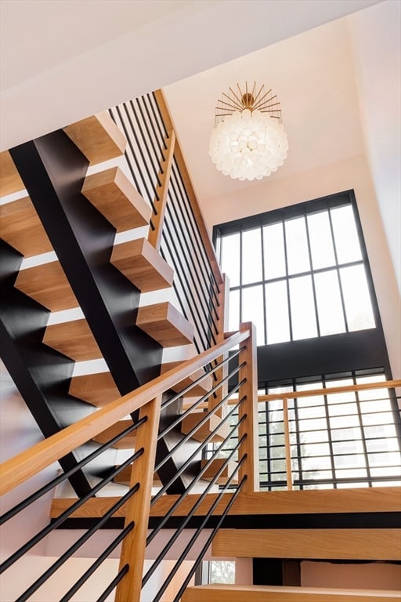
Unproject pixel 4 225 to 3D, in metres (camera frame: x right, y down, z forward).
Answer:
(-0.90, -0.35, 1.89)

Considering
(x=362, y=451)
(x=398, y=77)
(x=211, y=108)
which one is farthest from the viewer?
(x=211, y=108)

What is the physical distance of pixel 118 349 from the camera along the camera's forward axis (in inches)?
74.8

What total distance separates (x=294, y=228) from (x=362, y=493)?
5.20 meters

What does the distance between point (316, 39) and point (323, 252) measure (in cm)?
274

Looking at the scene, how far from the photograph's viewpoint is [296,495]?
1.64m

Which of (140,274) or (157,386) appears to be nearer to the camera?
(157,386)

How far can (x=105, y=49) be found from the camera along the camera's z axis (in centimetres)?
104

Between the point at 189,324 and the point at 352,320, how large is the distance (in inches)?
139

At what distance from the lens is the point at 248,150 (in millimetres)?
4453

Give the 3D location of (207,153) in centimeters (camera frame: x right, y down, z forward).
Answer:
(10, -233, 650)

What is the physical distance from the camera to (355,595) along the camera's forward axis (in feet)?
3.99

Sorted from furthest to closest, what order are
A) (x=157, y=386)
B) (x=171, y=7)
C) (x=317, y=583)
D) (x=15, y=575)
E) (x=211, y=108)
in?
(x=211, y=108)
(x=15, y=575)
(x=317, y=583)
(x=157, y=386)
(x=171, y=7)

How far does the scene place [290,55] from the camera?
17.8 feet

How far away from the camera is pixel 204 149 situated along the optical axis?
21.2ft

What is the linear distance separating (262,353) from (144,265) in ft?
11.8

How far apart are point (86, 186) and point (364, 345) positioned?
396 centimetres

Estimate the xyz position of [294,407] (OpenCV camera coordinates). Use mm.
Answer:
(1033, 1171, 4512)

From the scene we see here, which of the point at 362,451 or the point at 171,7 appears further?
the point at 362,451

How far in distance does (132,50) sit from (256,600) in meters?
1.62

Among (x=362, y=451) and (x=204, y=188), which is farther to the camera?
(x=204, y=188)

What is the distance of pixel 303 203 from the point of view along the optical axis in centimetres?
636

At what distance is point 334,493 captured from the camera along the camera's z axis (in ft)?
5.24
